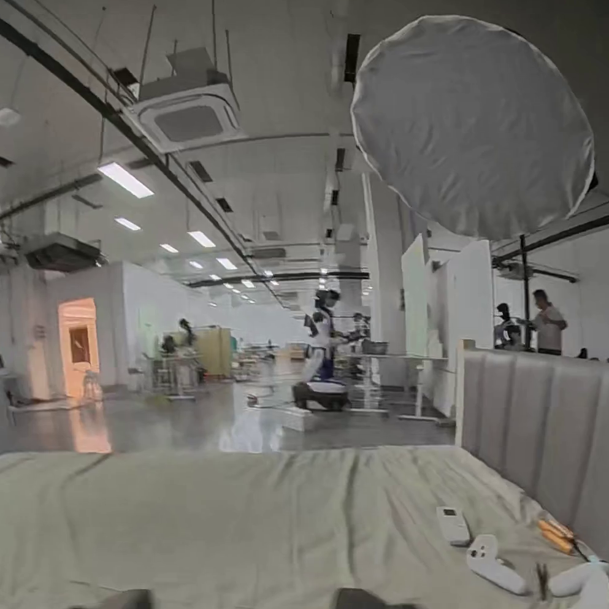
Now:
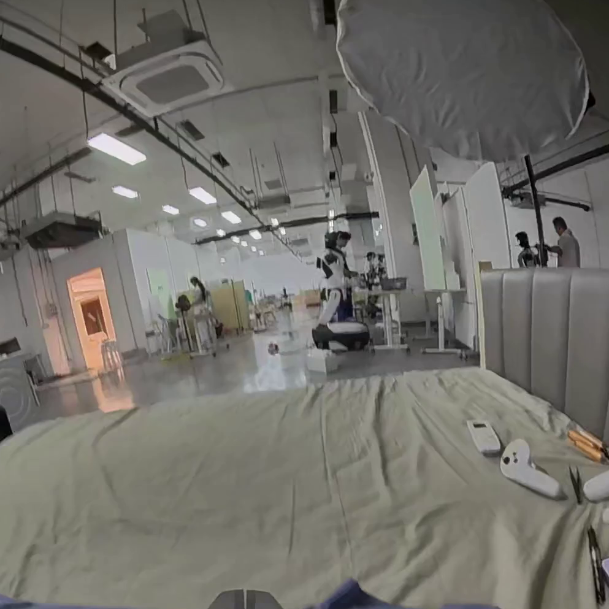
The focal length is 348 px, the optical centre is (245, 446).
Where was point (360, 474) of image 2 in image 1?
[325, 559]
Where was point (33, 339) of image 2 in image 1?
[17, 359]
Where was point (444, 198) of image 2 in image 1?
[435, 266]
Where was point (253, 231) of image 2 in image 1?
[246, 280]
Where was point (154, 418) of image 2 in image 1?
[124, 469]
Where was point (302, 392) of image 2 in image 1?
[276, 458]
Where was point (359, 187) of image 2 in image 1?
[353, 248]
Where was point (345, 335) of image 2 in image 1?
[324, 394]
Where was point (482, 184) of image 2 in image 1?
[474, 256]
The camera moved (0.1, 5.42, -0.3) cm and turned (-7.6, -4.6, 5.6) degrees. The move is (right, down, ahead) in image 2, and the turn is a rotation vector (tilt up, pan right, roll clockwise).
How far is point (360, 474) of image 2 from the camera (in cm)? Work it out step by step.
Same point in image 1: (325, 559)
Lens distortion: too large to triangulate
Estimated depth ≈ 58.4 cm
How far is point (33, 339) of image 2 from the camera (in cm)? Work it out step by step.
Same point in image 1: (17, 359)
Lens distortion: too large to triangulate
Estimated depth ≈ 683.6 cm
